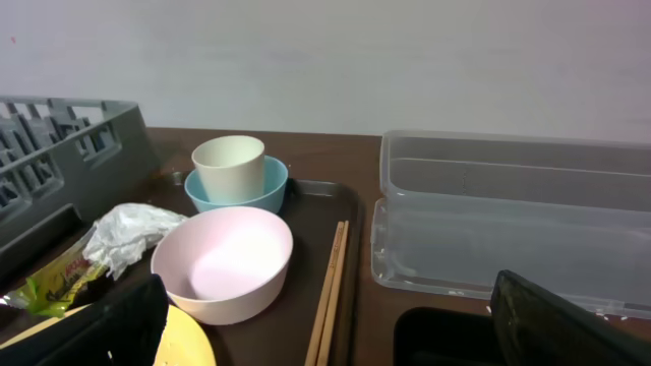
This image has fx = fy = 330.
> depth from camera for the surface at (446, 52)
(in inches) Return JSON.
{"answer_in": 20.6}
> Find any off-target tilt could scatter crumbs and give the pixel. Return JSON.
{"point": null}
